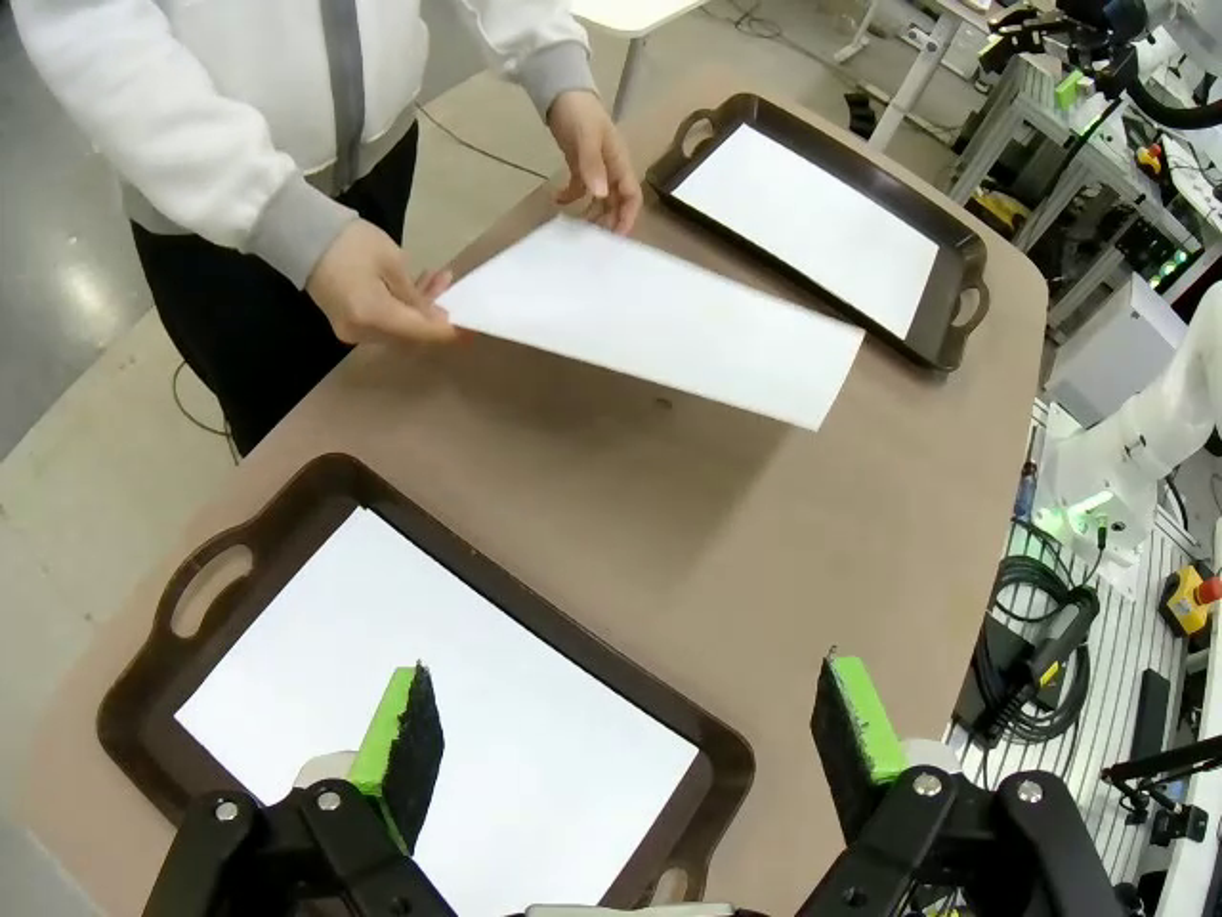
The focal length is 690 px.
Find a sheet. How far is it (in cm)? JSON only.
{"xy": [596, 297], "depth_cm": 53.8}
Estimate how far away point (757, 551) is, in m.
0.548
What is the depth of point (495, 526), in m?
0.512
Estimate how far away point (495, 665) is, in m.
0.461
